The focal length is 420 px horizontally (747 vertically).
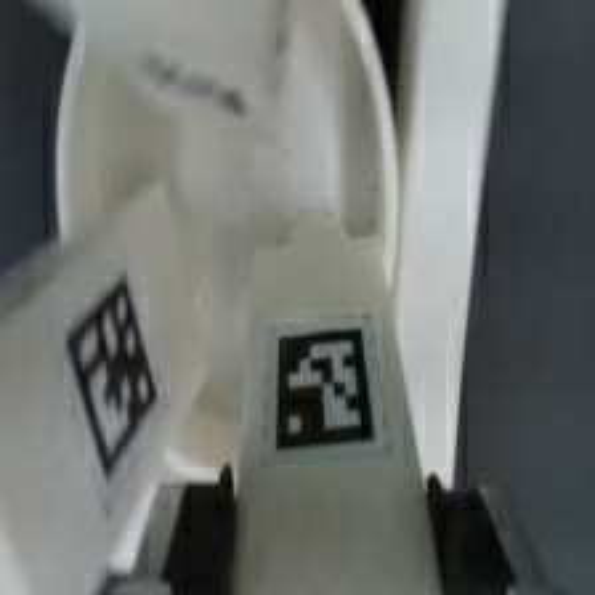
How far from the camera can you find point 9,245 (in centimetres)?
16.1

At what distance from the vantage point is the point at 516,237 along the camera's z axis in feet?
0.496

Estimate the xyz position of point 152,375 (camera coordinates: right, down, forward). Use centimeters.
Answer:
(-4.1, 1.3, 11.5)

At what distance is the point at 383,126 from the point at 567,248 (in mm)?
80

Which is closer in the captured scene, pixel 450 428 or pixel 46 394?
pixel 46 394

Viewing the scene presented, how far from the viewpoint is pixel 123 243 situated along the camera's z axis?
10.9cm

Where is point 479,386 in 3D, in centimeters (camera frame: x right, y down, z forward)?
(6.9, 2.0, 16.3)

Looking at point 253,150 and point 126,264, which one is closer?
point 126,264

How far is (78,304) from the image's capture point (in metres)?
0.095

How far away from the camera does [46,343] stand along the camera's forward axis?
0.086 meters

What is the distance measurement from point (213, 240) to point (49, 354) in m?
0.070

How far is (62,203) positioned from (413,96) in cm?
10.7

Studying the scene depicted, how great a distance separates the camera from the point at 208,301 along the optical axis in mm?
155

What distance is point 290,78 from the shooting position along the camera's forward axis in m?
0.138

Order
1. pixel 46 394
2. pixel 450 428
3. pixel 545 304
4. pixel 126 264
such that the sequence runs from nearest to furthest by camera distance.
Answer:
1. pixel 46 394
2. pixel 126 264
3. pixel 450 428
4. pixel 545 304

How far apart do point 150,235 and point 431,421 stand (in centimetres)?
9.2

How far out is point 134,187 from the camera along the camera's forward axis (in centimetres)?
14.8

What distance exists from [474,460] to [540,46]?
8.9 cm

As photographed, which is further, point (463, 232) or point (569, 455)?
point (569, 455)

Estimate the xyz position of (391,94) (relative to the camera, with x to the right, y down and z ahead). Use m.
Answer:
(0.030, -0.037, 0.139)

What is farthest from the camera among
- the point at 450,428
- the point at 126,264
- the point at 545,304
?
the point at 545,304

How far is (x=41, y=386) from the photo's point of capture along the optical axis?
0.278ft

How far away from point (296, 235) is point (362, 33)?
0.157 feet
